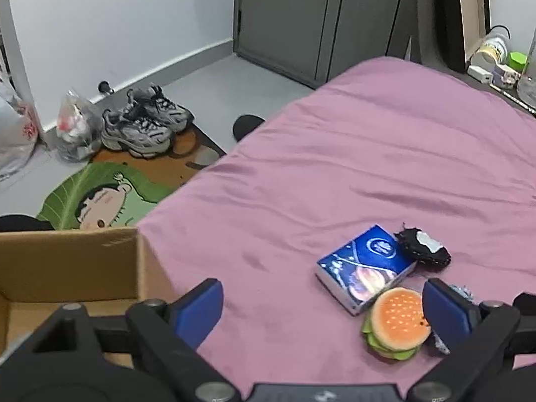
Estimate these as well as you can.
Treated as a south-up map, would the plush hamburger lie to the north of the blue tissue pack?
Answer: Yes.
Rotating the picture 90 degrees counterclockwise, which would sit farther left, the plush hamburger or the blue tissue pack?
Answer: The blue tissue pack.
